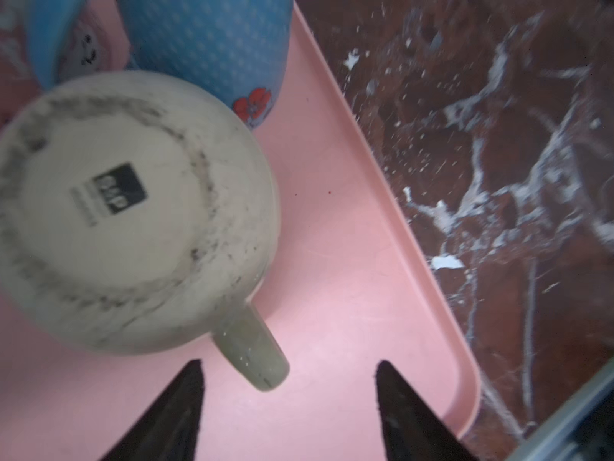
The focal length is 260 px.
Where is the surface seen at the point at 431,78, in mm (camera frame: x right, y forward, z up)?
(97, 208, 111)

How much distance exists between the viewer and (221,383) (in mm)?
154

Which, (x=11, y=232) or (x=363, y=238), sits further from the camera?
(x=363, y=238)

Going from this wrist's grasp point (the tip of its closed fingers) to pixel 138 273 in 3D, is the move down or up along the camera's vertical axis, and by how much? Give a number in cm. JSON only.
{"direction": "up", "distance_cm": 4.0}

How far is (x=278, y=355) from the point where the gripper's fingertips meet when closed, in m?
0.016

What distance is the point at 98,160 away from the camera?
65 millimetres

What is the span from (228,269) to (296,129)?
12.2cm

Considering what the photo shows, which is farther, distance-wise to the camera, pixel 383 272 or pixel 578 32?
pixel 578 32

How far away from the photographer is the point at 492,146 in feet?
0.727

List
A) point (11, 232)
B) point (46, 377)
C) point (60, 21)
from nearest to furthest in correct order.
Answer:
point (11, 232), point (60, 21), point (46, 377)

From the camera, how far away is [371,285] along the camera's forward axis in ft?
0.602

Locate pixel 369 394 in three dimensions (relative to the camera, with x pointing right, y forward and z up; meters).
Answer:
(0.042, 0.180, -0.105)

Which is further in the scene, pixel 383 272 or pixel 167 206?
pixel 383 272

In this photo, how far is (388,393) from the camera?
0.276 feet

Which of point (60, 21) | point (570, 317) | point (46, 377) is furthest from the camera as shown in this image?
point (570, 317)

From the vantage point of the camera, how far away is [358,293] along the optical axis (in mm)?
181

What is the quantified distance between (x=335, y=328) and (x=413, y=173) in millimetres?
121

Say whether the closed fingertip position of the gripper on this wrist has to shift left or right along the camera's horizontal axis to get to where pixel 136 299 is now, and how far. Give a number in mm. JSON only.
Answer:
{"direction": "left", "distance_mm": 40}

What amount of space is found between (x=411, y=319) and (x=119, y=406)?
0.190 metres

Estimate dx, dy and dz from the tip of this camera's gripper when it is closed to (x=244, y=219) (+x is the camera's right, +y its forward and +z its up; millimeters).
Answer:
(-14, -14, 54)

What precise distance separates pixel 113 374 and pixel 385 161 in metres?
0.214

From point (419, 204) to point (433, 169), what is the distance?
0.096ft

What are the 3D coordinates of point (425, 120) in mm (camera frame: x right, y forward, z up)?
(91, 205, 80)

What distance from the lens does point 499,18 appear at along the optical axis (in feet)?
0.754

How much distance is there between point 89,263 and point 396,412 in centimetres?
9.3

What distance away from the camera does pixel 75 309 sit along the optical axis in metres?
0.065

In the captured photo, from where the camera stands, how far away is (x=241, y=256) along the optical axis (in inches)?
3.18
